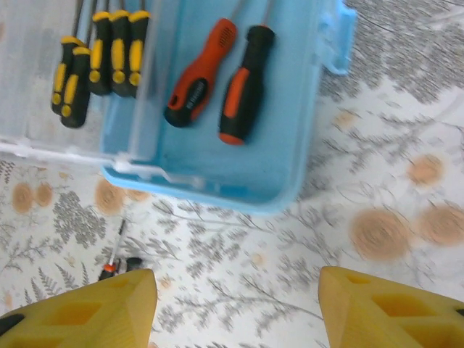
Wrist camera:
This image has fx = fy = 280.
The gripper's remaining advance to be level with the light blue plastic tool case at (217,167) is 16.4 cm.
In this image, the light blue plastic tool case at (217,167) sits on the gripper's left.
